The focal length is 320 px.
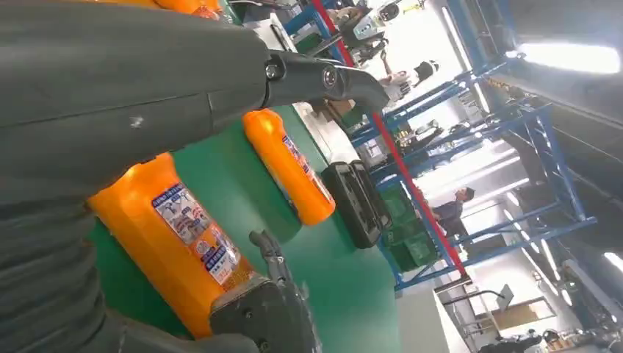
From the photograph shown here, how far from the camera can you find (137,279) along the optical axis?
10.98 inches

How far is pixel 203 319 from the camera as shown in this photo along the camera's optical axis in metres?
0.27

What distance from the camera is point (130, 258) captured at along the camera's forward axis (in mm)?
282

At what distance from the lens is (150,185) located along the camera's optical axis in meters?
0.27

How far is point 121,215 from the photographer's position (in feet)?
0.82

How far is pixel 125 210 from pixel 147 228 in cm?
2.1

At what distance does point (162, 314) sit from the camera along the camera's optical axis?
0.932 ft

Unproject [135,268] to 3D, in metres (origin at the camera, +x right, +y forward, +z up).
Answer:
(-0.164, 0.282, -0.081)

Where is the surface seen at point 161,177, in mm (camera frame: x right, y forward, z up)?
(-137, 276, 1)

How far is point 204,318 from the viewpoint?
0.27m

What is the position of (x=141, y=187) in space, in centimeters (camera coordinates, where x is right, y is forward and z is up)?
(-14.4, 25.7, -0.8)

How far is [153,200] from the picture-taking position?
0.26 meters

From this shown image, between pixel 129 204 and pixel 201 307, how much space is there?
104mm

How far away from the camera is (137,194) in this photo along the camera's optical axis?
0.25m
